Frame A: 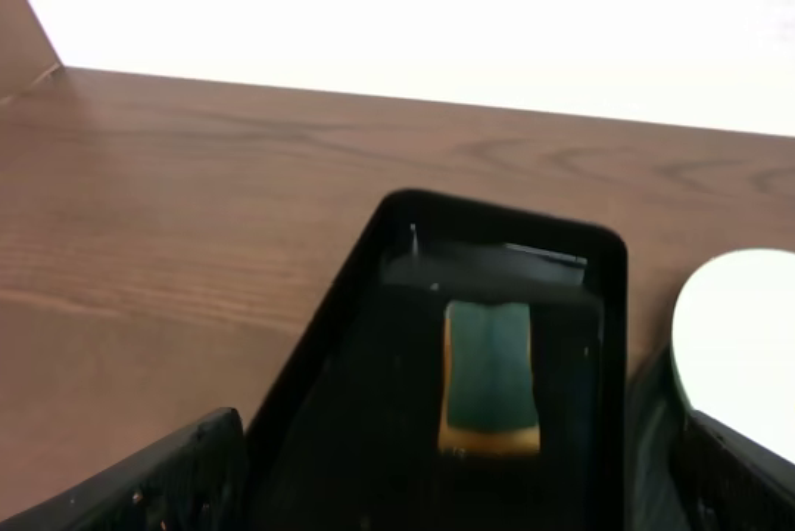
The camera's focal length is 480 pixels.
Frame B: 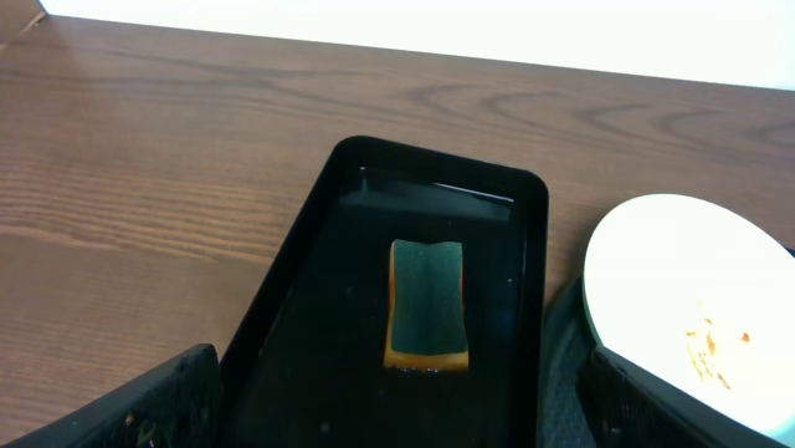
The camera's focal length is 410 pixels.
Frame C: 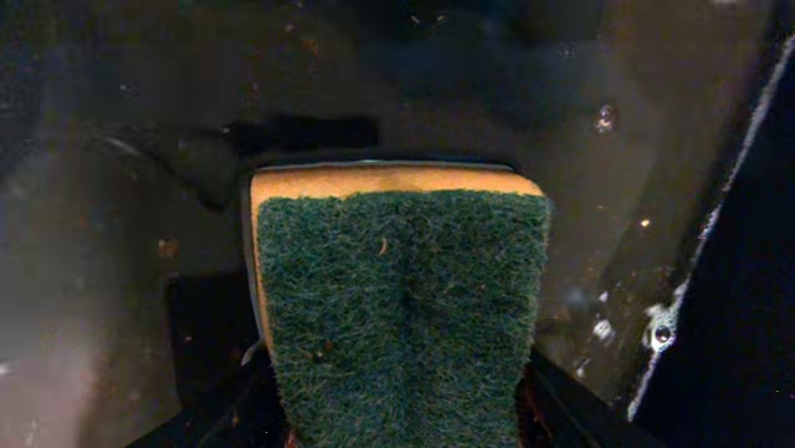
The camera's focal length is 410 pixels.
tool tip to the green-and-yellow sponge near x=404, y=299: 2.8 cm
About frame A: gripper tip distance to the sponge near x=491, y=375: 18.3 cm
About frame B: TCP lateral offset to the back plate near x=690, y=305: 21.7 cm to the right
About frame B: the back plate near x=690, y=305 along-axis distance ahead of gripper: 17.3 cm
